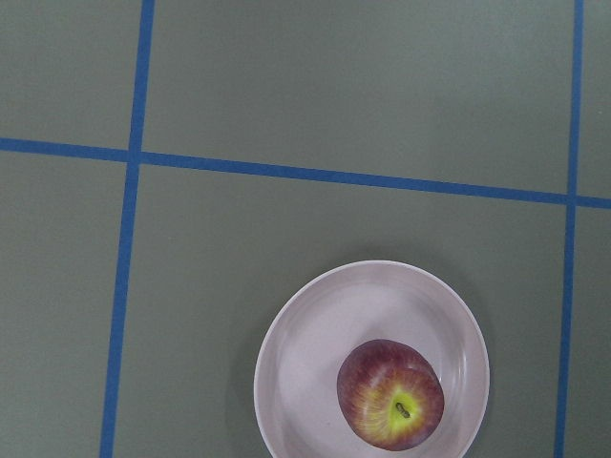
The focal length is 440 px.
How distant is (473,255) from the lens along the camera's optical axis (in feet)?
1.297

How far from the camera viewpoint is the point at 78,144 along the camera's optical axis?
354 millimetres

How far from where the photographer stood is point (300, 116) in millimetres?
377

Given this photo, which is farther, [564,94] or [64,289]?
[564,94]

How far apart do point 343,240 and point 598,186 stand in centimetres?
24.8

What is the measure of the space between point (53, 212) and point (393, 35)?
0.320 m

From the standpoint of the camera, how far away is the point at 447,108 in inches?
15.50

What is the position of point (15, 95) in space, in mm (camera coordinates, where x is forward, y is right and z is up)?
(348, -229, 107)

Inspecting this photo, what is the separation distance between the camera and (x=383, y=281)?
14.70 inches

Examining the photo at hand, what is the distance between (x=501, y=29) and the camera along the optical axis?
1.316ft

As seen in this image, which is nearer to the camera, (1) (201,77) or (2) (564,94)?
(1) (201,77)

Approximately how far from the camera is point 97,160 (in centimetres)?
35.6

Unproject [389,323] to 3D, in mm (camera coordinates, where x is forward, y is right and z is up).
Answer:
(380, 71, -80)

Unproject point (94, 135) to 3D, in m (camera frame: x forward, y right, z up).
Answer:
(0.355, -0.170, 0.077)

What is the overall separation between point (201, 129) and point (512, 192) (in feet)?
0.915

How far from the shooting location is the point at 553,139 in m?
0.406

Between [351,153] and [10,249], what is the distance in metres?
0.286

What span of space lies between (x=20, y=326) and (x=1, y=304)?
0.023 metres

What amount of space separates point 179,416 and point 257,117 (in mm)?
255

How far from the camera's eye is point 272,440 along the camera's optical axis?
1.157 ft

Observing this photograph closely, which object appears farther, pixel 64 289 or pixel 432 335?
pixel 432 335
